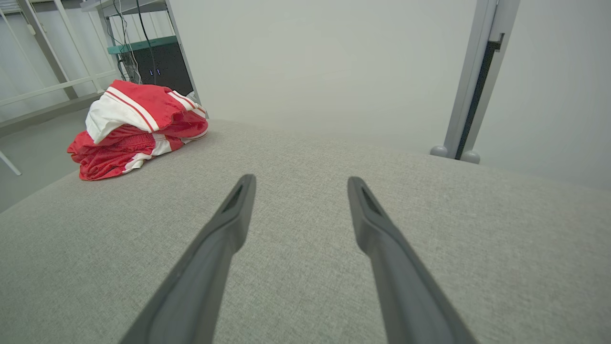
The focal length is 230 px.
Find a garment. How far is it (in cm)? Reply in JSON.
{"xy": [143, 121], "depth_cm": 37.7}
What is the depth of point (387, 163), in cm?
33.8
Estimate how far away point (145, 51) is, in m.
1.553
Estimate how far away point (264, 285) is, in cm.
19.1
